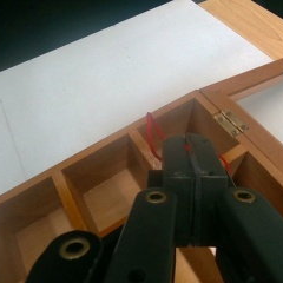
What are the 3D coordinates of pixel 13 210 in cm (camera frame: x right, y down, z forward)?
(-9.2, 5.0, 19.2)

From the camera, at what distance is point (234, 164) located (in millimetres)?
181

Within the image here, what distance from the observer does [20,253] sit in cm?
20.6

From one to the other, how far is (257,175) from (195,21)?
0.844 feet

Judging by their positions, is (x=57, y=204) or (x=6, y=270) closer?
(x=6, y=270)

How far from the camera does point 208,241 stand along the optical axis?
0.261 feet

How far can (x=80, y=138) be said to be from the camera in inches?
10.39

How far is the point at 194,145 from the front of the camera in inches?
4.20

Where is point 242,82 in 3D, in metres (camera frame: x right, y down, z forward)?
(0.090, -0.053, 0.222)

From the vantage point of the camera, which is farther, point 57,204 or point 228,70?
point 228,70

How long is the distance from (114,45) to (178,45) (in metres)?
0.08

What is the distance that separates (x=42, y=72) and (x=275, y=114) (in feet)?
0.90

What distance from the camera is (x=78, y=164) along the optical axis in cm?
19.3

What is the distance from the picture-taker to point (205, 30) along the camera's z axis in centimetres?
33.7

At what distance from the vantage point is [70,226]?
0.702ft

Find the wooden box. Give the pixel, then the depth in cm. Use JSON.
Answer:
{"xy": [59, 195], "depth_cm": 17.6}

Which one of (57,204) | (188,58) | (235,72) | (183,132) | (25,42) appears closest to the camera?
(57,204)

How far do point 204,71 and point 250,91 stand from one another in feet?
0.28
